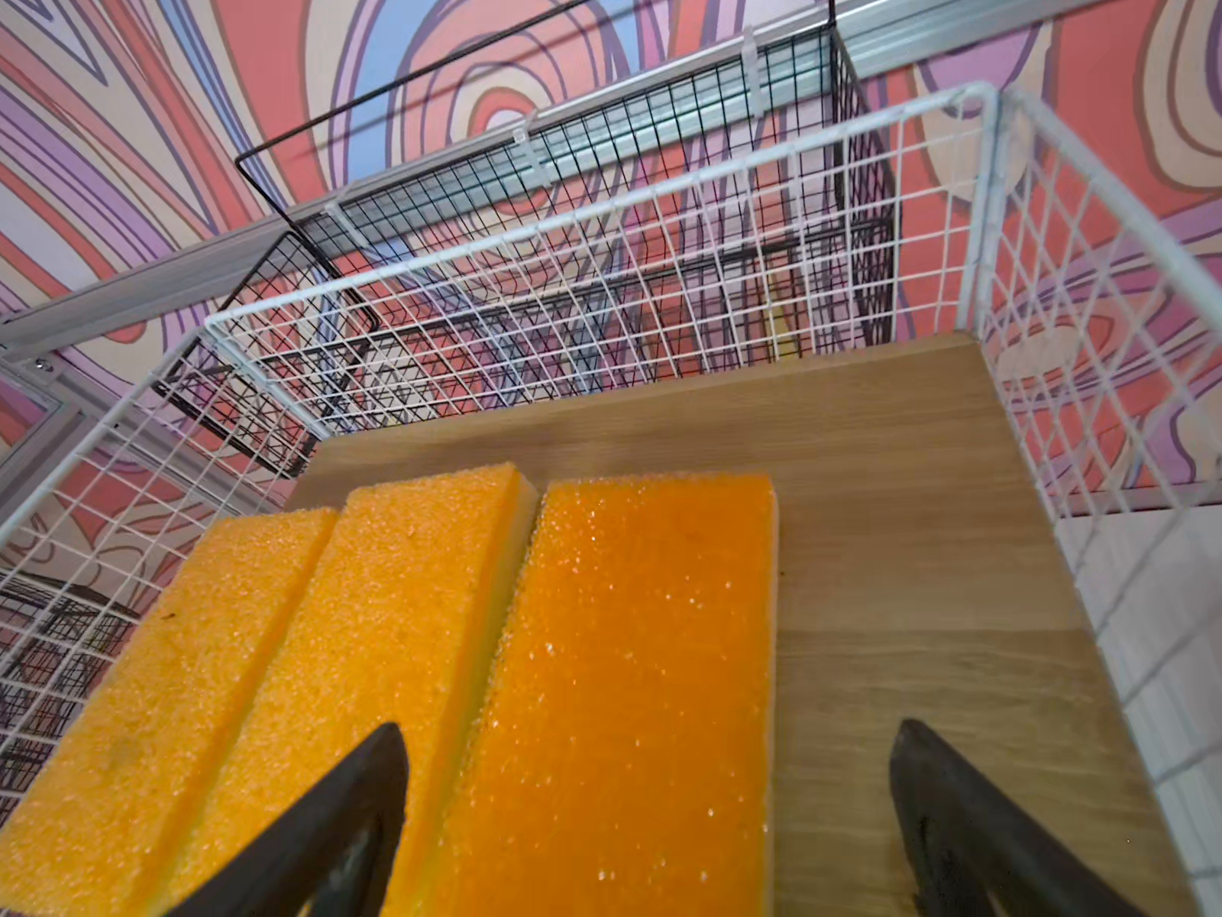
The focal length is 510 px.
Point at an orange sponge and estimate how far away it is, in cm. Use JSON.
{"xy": [606, 813], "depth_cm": 10.5}
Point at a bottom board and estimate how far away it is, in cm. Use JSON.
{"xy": [932, 625], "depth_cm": 12.2}
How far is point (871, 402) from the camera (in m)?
0.165
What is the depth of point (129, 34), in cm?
33.0
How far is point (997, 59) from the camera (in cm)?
28.9
